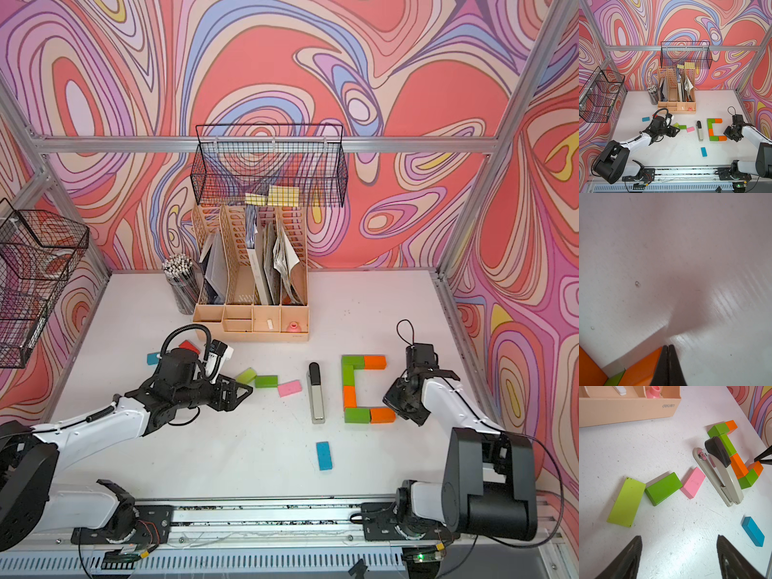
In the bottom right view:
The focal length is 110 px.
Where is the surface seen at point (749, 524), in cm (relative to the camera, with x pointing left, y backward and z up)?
(-16.9, -24.1, -9.0)

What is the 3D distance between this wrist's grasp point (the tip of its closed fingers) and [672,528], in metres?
0.08

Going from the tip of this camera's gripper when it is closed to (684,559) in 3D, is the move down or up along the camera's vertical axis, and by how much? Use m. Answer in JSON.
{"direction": "down", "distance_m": 0.063}

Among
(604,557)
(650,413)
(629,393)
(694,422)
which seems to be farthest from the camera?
(694,422)

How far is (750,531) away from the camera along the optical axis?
0.784 ft

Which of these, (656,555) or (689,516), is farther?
(689,516)

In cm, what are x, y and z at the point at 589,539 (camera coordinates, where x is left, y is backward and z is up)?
(10.0, -12.9, -6.2)

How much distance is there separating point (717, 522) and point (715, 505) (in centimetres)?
3.4

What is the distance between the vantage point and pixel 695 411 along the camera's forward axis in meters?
0.31

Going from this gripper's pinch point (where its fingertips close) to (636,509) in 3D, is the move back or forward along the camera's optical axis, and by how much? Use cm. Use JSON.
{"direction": "forward", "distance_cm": 5.2}

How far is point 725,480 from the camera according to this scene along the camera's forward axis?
225 mm

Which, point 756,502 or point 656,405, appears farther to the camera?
point 756,502

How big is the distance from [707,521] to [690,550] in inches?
2.31

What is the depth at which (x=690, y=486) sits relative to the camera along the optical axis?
0.657 ft

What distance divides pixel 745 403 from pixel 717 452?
0.51m

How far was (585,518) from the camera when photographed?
133mm

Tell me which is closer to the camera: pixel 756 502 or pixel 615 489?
pixel 615 489

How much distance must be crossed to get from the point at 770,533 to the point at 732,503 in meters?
0.16

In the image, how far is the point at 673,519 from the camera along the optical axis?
0.18m

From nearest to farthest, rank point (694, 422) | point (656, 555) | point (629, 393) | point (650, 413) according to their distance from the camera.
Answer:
point (656, 555) < point (629, 393) < point (650, 413) < point (694, 422)

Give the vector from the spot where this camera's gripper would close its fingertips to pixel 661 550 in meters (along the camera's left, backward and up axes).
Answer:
(0.023, -0.063, -0.043)

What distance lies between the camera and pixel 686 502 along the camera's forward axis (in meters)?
0.20

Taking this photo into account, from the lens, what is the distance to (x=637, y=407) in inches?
7.00

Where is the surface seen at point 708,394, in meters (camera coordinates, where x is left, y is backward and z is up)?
(-0.123, -0.388, 0.305)

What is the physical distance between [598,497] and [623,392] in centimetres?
15.4

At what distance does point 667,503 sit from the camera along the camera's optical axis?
7.31 inches
